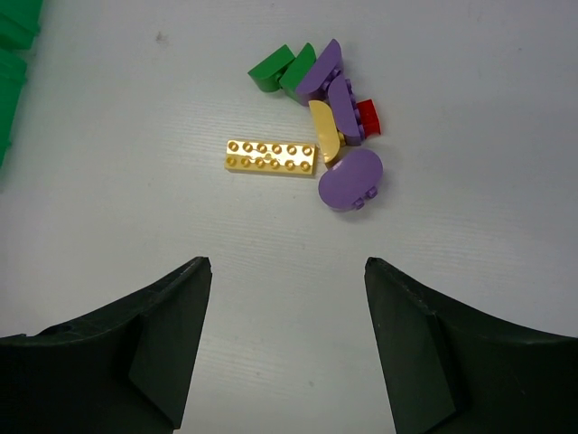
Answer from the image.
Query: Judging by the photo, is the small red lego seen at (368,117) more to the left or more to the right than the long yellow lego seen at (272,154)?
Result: Right
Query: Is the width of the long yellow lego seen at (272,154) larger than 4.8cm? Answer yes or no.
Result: No
